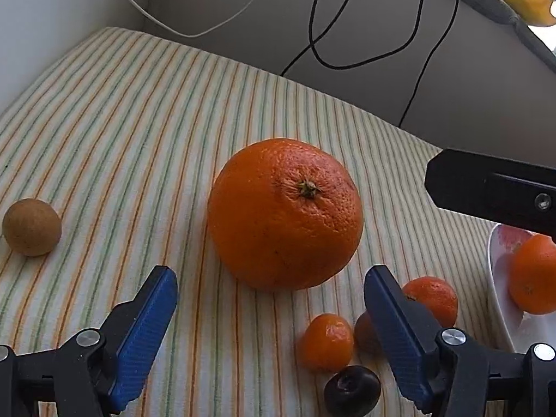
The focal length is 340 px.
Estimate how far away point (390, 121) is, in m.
0.492
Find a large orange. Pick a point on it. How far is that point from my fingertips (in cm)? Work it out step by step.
Where the fingertips would meet: at (270, 271), depth ≈ 13.1 cm
Large orange: at (284, 208), depth ≈ 13.0 cm
Forward = object depth − fingertip depth = 13.0 − 13.1 = -0.1 cm
Right of the fingertips ≈ 0.6 cm
Down from the fingertips ≈ -2.5 cm
Total distance = √(forward² + right² + down²) = √((-0.1)² + 0.6² + (-2.5)²) = 2.6 cm
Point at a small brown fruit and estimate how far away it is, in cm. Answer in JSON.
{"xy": [30, 223], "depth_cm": 11.2}
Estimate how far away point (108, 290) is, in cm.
12.6
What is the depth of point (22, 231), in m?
0.110
